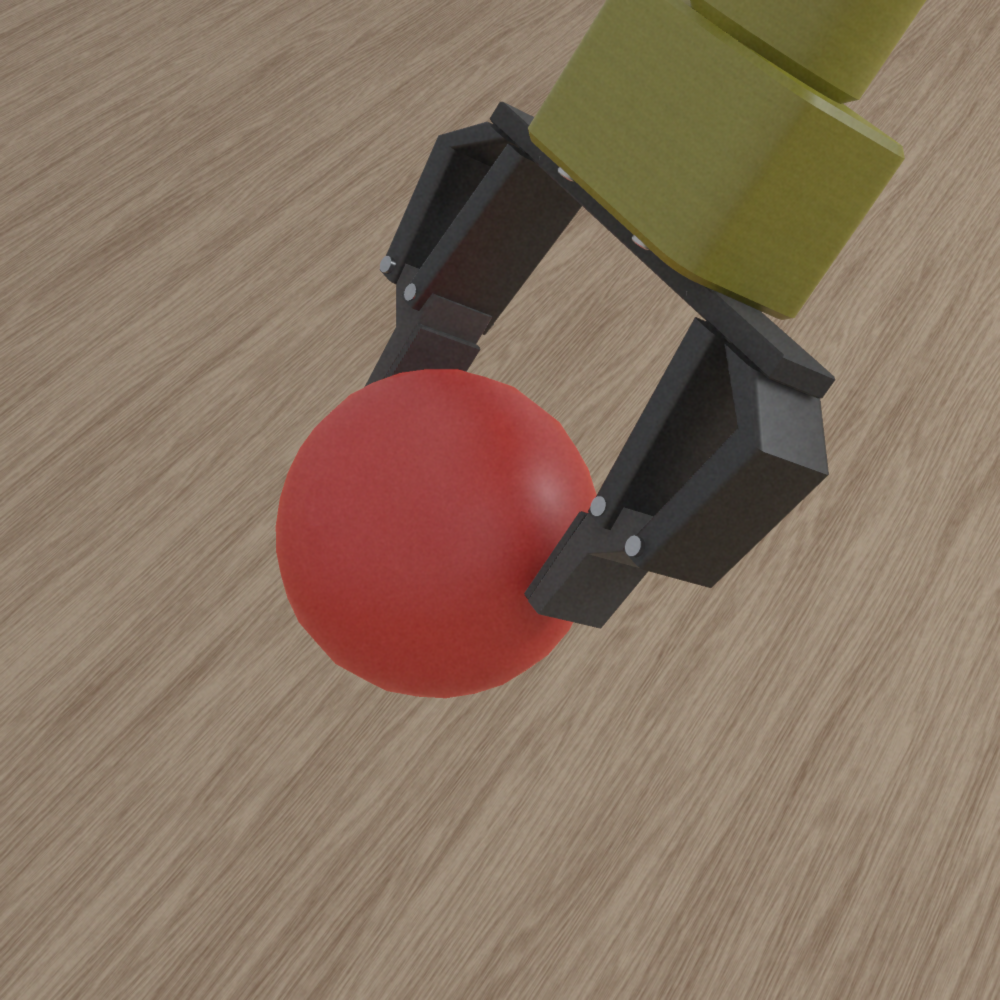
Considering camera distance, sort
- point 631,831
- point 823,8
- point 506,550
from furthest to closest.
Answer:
point 631,831
point 506,550
point 823,8

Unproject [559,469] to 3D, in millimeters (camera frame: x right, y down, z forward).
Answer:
(14, -7, 427)

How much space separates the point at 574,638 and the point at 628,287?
37.8 cm

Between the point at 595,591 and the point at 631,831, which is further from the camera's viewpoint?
the point at 631,831

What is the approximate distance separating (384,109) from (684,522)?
1169mm

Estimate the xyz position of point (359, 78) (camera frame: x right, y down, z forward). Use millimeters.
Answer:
(-121, -364, 1550)

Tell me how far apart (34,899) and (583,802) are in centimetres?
25.2

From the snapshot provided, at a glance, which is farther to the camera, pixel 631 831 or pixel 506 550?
pixel 631 831

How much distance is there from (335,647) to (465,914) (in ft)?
1.26

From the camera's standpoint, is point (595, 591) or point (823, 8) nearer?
point (823, 8)

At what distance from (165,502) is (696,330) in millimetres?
696

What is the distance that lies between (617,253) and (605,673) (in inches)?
17.85

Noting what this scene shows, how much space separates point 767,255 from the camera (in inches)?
15.54

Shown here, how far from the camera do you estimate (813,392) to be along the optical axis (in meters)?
0.39

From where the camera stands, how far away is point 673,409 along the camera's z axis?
39.1cm

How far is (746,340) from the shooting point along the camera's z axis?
384 millimetres

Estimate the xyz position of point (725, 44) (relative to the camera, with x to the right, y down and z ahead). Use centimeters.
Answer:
(4.9, -9.8, 38.8)

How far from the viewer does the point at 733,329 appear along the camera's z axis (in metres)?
0.39

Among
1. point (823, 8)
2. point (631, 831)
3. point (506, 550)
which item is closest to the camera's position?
point (823, 8)

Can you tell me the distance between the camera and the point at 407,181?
1.38 meters

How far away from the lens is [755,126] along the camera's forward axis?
0.38 metres

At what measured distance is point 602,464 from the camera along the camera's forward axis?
1.06 meters

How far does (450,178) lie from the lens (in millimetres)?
471
